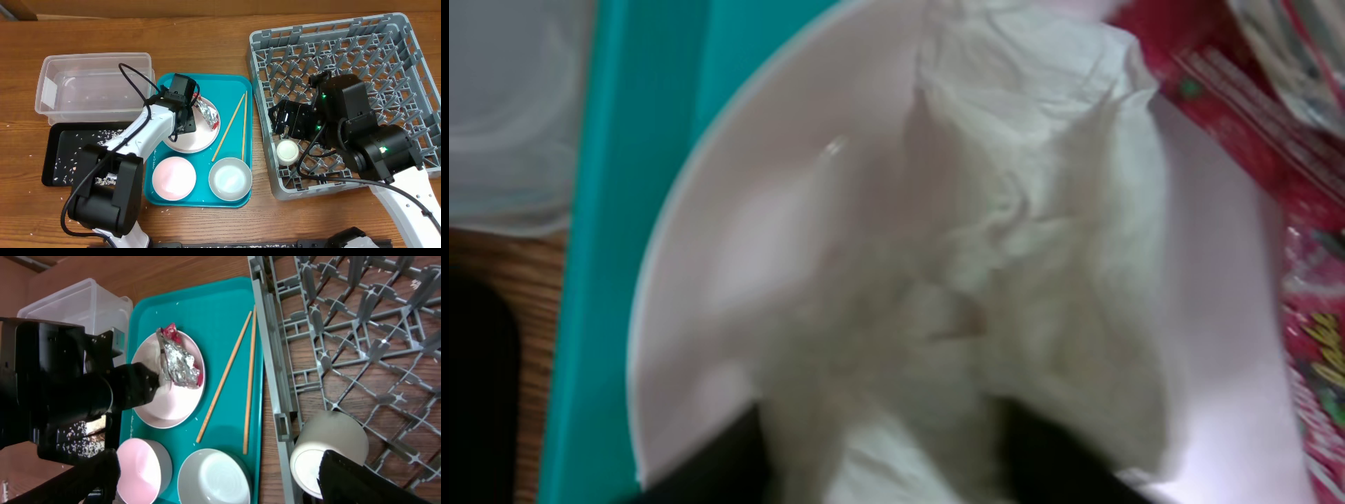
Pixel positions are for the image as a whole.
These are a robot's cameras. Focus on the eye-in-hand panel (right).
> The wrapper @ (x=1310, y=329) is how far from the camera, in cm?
It's 10 centimeters away.
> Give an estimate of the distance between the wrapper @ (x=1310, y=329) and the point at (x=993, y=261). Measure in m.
About 0.07 meters.
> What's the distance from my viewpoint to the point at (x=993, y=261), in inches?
Maybe 4 inches.
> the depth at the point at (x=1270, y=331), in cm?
Maybe 10 centimeters.
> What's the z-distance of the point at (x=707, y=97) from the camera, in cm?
The camera is 11 centimeters from the point at (x=707, y=97).
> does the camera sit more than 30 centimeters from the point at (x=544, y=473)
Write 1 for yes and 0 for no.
0
